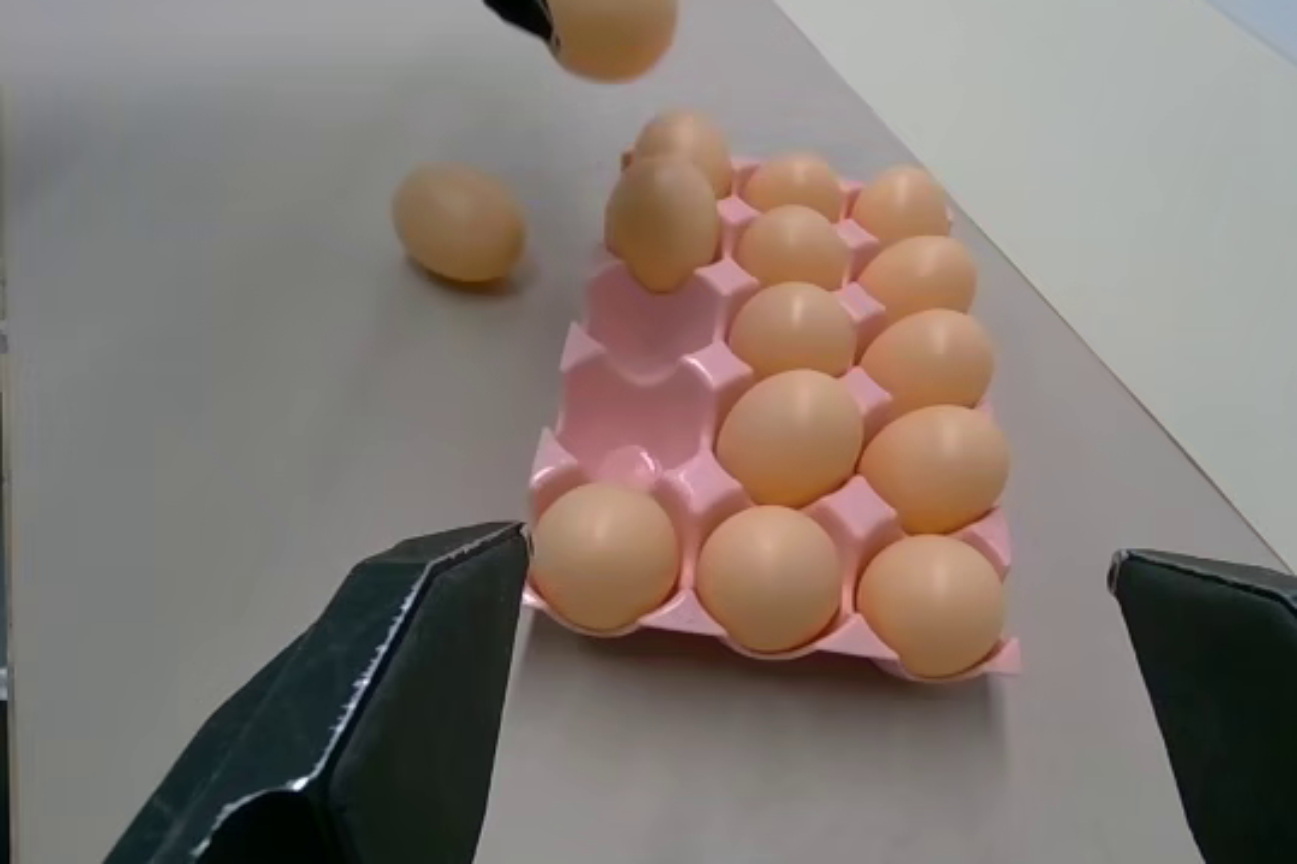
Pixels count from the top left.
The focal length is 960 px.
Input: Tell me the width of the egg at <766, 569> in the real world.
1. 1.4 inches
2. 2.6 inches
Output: 1.
